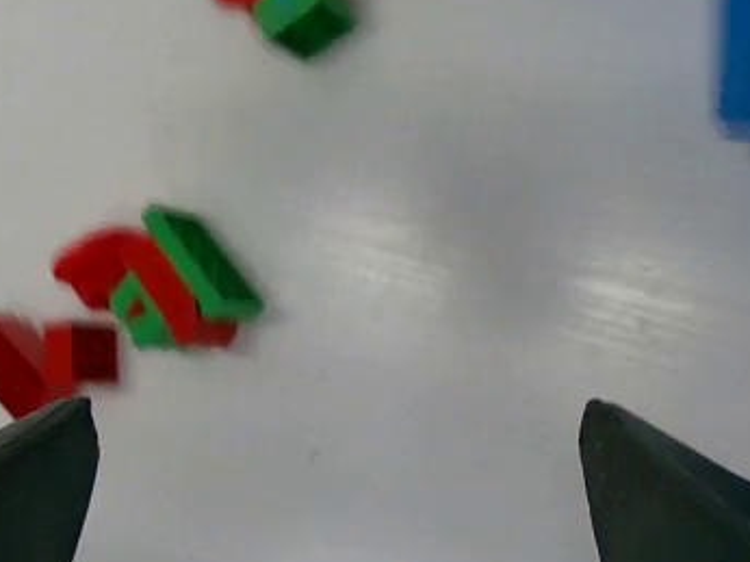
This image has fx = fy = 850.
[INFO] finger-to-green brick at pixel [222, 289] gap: 9.2 inches
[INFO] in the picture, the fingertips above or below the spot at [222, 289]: below
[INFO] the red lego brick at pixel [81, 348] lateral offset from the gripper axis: 5.3 inches left
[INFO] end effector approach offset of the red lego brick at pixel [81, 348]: 6.7 inches
